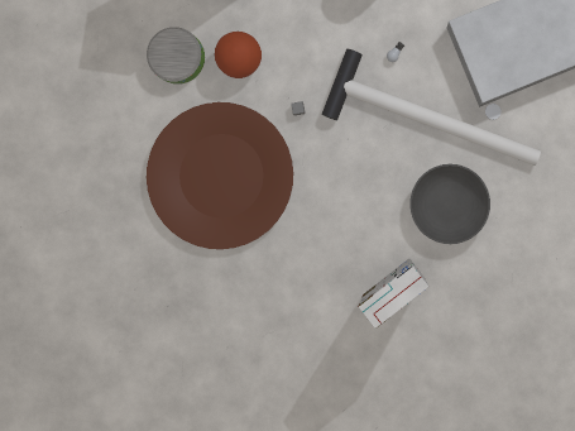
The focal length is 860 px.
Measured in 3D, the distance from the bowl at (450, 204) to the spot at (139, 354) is 0.54 m.
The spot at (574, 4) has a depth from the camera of 1.26 m.
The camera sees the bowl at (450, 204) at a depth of 1.33 m.
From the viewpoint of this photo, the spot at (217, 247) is 1.36 m away.
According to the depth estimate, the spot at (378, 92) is 1.32 m from the camera.
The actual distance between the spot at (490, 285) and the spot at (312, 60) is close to 0.45 m.
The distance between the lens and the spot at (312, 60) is 1.36 m.
